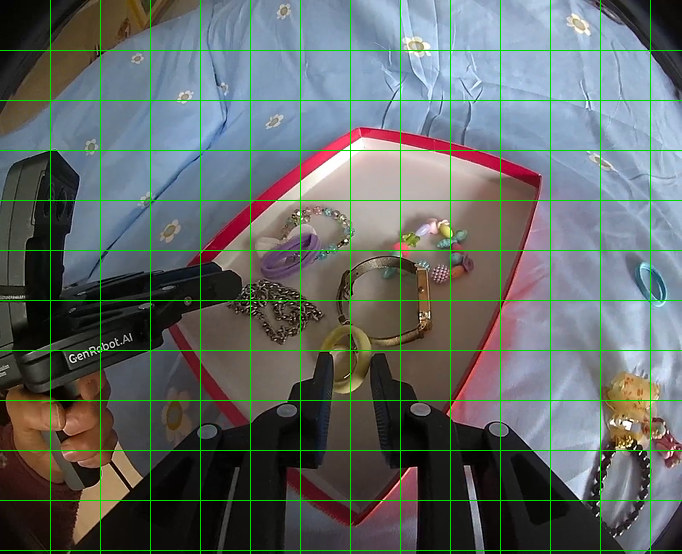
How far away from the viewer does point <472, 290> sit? 15.3 cm
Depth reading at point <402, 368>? 13.7 cm
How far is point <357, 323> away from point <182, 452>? 12.1 cm
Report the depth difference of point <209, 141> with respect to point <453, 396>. 42.7 cm
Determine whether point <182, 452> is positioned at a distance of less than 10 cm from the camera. yes
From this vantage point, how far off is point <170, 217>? 37.1 cm
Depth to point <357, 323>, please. 15.9 cm
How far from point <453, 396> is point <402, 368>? 3.7 cm
